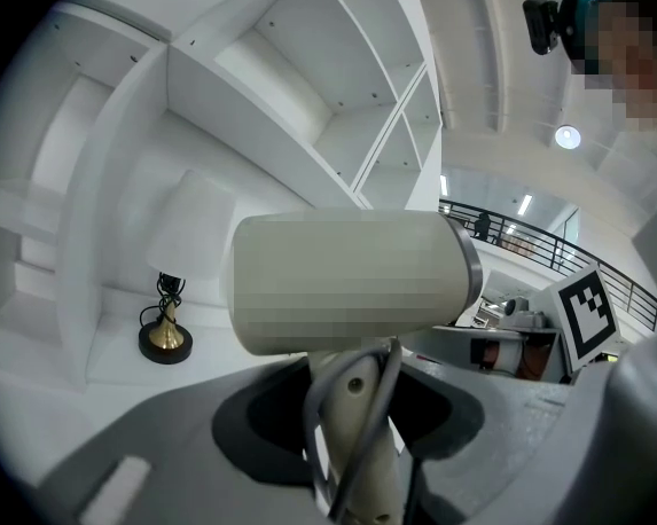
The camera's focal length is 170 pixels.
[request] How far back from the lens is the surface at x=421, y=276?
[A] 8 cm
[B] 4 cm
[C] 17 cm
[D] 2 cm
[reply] A
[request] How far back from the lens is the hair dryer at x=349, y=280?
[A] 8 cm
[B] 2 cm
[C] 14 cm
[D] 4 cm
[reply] A
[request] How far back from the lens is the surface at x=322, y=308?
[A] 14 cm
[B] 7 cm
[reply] B
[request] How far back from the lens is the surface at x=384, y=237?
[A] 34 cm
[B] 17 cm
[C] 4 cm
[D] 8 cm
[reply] D
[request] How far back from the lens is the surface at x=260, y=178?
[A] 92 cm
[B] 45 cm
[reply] B
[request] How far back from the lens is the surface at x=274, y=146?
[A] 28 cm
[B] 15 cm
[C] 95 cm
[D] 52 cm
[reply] A
